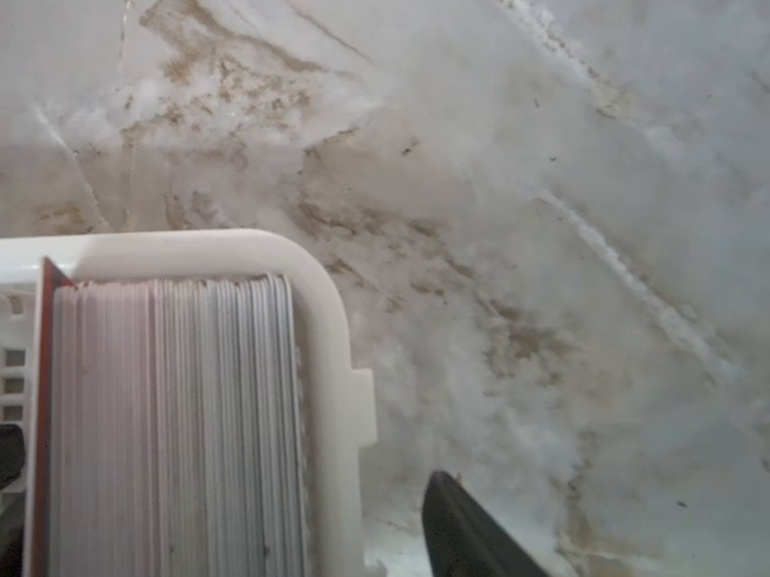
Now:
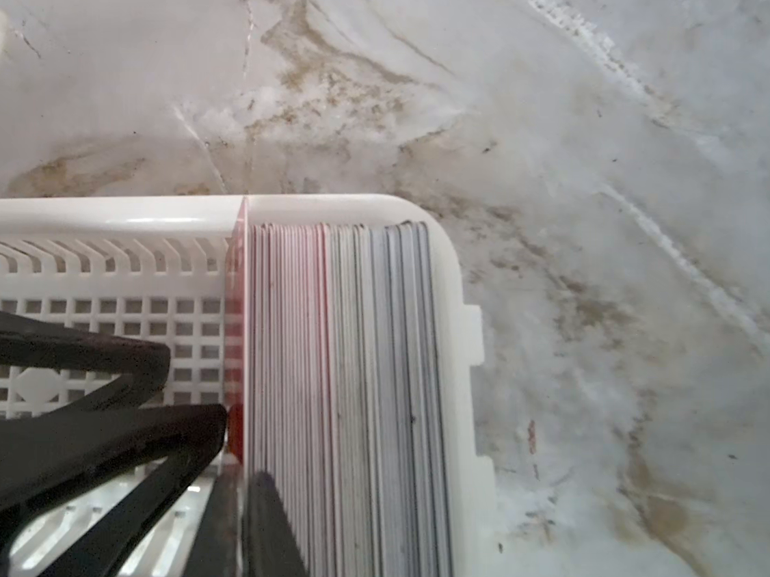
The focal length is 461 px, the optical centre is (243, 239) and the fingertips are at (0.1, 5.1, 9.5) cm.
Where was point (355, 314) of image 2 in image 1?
[192, 408]
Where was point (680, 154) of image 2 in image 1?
[628, 150]
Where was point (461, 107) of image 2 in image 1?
[377, 99]
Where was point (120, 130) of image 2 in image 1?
out of view
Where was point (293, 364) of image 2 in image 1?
[110, 479]
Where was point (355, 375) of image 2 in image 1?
[191, 493]
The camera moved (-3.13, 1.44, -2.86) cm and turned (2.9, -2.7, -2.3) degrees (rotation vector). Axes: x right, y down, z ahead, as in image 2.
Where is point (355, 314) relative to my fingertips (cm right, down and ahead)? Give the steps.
In image 1: (192, 408)
Lens distortion: small
Corrected for the turn = (192, 408) rotated by (-2.9, 2.7, 2.3) degrees = (206, 432)
Shift in x = 206 - 355 = -149 px
Pixels from centre = 206 - 243 = -37 px
Depth = (focal length * move right - pixels from centre * move ahead) / shift = (461 * (-3.13) - (-37) * (-2.86)) / (-149) = (-1442.93 - 105.82) / (-149) = -1548.75 / (-149) = 10.4 cm
Right of the camera = (x - centre x) * depth / focal length = (355 - 243) * 10.4 / 461 = 2.5 cm
Down from the camera = (y - centre y) * depth / focal length = (314 - 239) * 10.4 / 461 = 1.7 cm
From the fingertips = (right, down, depth) - fingertips = (2.5, 1.7, 10.4) - (0.1, 5.1, 9.5) = (2.4, -3.4, 0.9) cm
Between the fingers? no
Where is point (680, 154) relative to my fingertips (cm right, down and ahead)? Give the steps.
In image 1: (628, 150)
Lens distortion: small
Corrected for the turn = (628, 150) rotated by (-2.9, 2.7, 2.3) degrees = (666, 187)
Shift in y = 187 - 154 = 33 px
Pixels from centre = 187 - 239 = -52 px
Depth = (focal length * move down - pixels from centre * move ahead) / shift = (461 * 1.44 - (-52) * (-2.86)) / 33 = (663.84 - 148.72) / 33 = 515.12 / 33 = 15.6 cm
Right of the camera: about 14.9 cm
Down from the camera: about -2.7 cm
From the fingertips = (right, down, depth) - fingertips = (14.9, -2.7, 15.6) - (0.1, 5.1, 9.5) = (14.8, -7.8, 6.1) cm
Between the fingers? no
